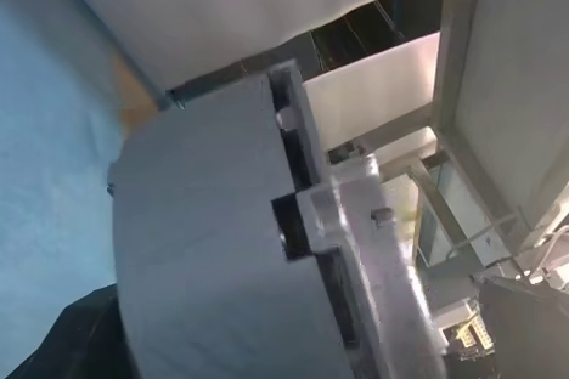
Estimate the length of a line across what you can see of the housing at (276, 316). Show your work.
True span ~ 4.2 cm
Opposite edges: (131, 349), (419, 285)
Span in the image = sqrt((419 - 131)**2 + (349 - 285)**2) = 295 px
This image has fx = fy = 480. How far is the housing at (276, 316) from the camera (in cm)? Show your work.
Depth = focal length * true span / span in the image = 480 * 4.2 / 295 = 6.8 cm
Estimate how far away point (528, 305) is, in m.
0.085
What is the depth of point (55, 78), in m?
0.392
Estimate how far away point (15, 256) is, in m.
0.230
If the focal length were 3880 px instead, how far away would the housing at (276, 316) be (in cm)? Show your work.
Depth = focal length * true span / span in the image = 3880 * 4.2 / 295 = 55.2 cm
